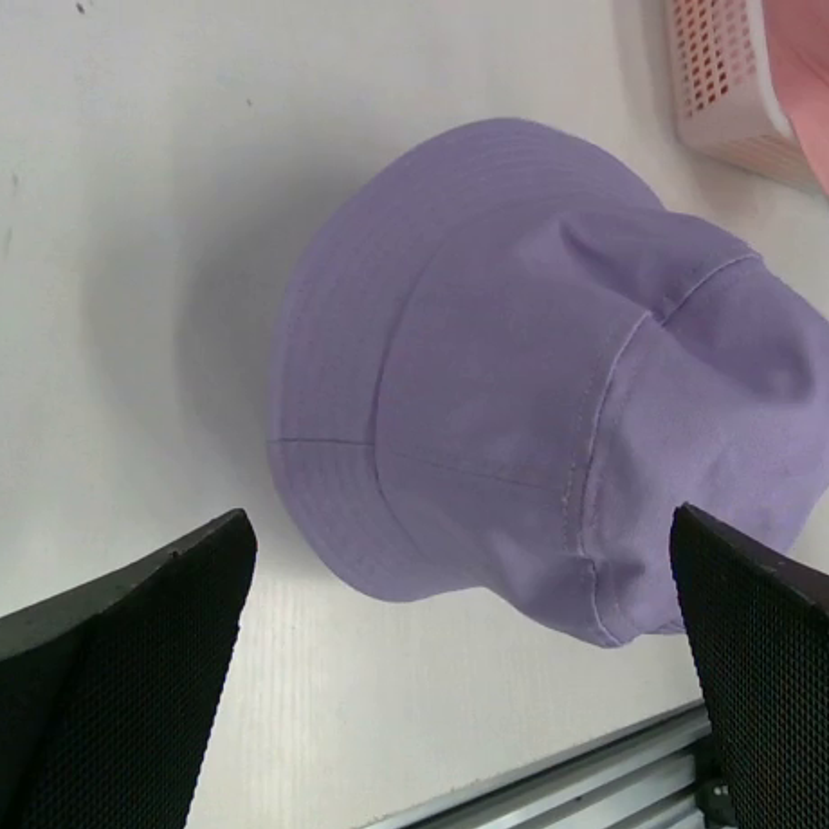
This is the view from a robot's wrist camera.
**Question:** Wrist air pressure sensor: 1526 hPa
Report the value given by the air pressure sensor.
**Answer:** 1526 hPa

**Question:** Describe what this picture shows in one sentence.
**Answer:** A purple bucket hat lies on a pale surface between two dark gripper fingers, with part of a pink basket in the top right corner.

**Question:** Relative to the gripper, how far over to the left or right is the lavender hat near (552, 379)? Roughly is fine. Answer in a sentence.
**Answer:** The lateral move that lines the hand up with the lavender hat near (552, 379) is 3 cm right.

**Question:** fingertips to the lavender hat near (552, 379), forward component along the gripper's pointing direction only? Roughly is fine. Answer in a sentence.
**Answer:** The approach-axis offset between the TCP and the lavender hat near (552, 379) is 6 cm.

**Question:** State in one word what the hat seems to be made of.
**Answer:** Fabric

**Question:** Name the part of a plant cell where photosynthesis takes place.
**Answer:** The chloroplast

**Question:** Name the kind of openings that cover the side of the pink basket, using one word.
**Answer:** Holes

